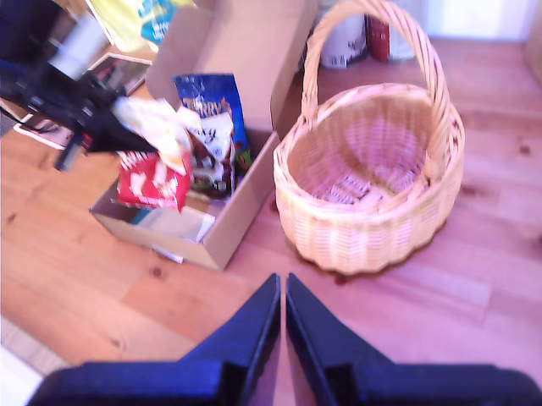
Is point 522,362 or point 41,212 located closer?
point 522,362

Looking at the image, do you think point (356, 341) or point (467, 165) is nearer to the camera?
point (356, 341)

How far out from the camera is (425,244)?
0.458 meters

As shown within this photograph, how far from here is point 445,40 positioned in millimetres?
700

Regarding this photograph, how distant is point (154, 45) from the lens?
0.910 m

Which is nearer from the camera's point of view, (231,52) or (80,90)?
(80,90)

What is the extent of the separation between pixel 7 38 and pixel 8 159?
0.534 meters

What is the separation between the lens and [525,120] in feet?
1.777

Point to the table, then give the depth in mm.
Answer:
[102,296], 520 mm

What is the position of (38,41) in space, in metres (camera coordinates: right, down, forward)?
(-0.236, -0.163, 0.380)

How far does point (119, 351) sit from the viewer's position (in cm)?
46.3

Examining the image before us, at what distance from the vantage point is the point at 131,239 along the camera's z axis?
553 mm

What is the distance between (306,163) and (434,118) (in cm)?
18.7

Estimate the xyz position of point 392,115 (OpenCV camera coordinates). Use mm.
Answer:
(143, -111, 474)

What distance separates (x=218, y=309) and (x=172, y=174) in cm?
17.5

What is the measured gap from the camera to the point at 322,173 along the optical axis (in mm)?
511

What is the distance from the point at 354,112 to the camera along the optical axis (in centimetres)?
47.5

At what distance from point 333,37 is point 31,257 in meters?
0.612
